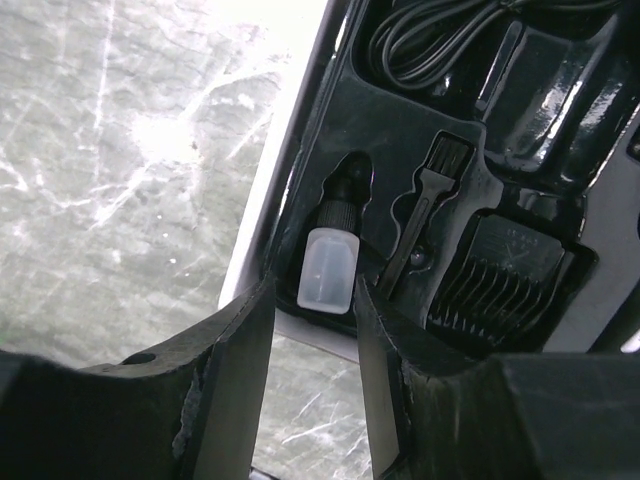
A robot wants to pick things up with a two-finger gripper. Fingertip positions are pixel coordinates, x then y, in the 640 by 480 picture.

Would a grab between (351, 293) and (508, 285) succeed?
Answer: No

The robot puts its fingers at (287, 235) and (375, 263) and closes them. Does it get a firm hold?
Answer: No

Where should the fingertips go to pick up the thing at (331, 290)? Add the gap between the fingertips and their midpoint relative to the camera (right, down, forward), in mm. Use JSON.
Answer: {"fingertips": [[277, 280], [373, 292]], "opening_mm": 39, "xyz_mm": [-1, 20, 159]}

